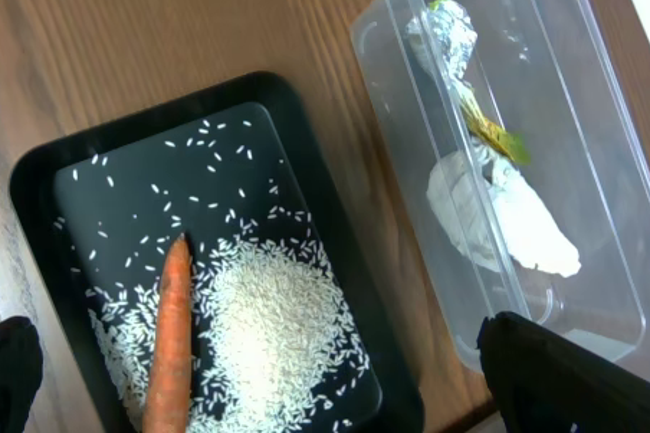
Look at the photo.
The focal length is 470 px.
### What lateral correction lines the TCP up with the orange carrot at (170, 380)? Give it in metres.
It's 0.054 m left.

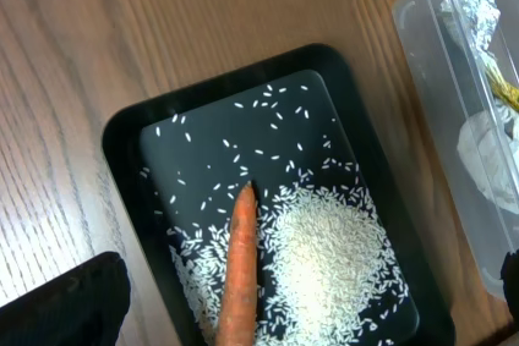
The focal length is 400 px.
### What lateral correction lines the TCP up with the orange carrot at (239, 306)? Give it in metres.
It's 0.054 m left.

